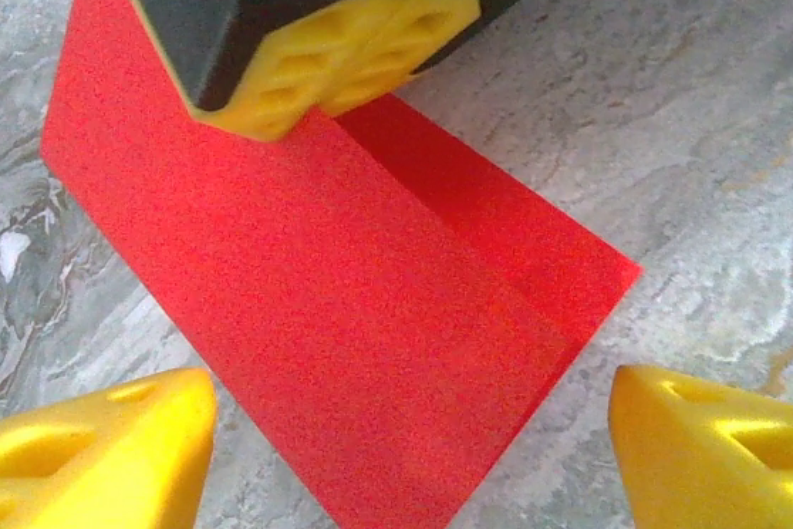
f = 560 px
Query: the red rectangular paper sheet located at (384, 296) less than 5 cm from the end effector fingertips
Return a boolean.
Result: True
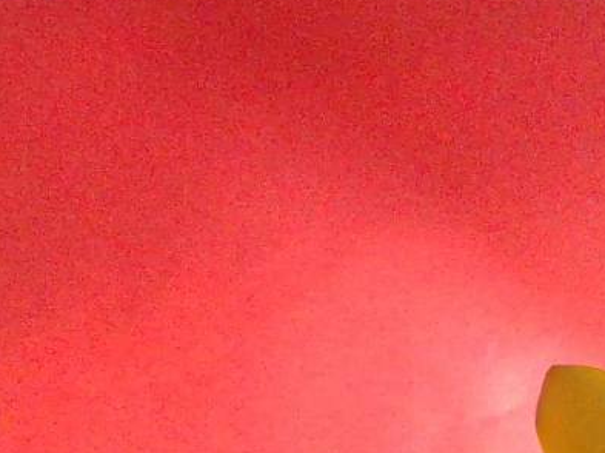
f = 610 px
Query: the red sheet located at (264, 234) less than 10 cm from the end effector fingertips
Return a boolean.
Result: True
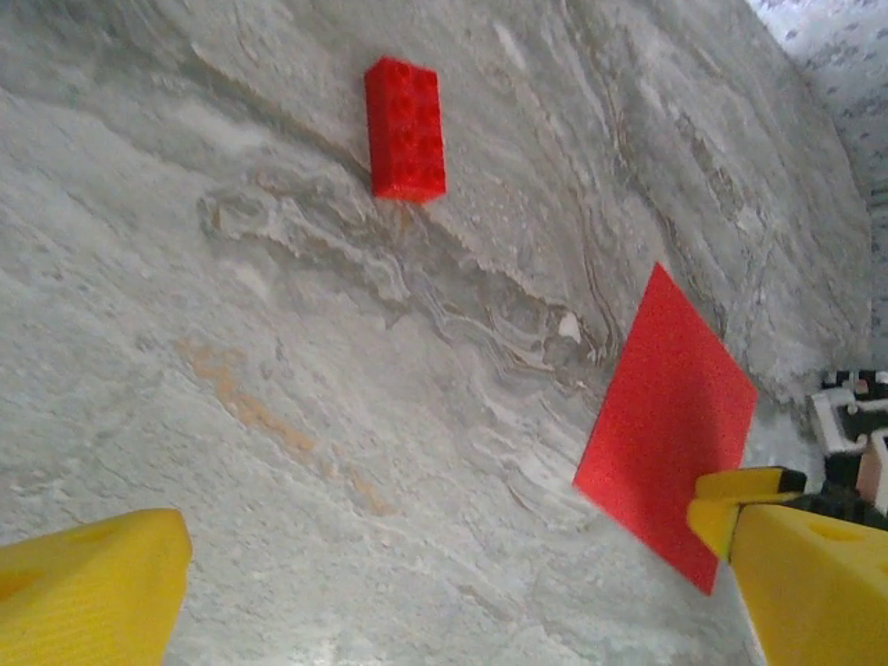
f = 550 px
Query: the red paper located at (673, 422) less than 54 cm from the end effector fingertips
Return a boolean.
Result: True
